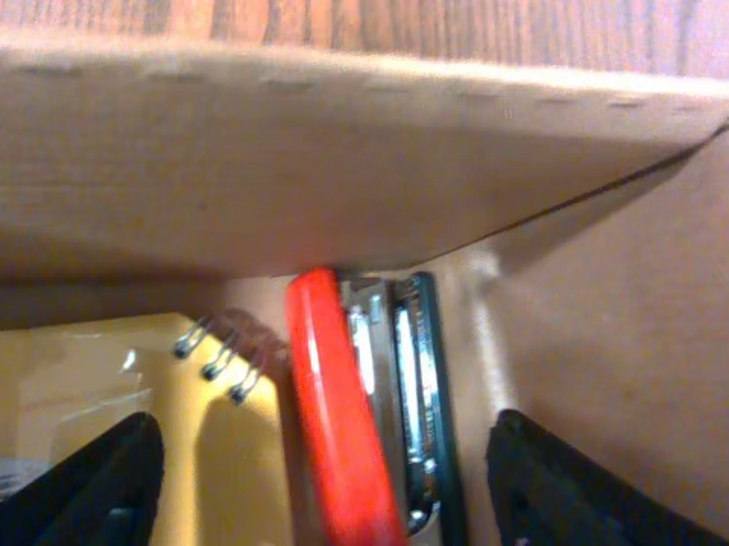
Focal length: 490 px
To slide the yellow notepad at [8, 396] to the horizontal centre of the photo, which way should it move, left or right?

right

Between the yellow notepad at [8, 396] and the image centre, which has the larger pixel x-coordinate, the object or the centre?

the centre

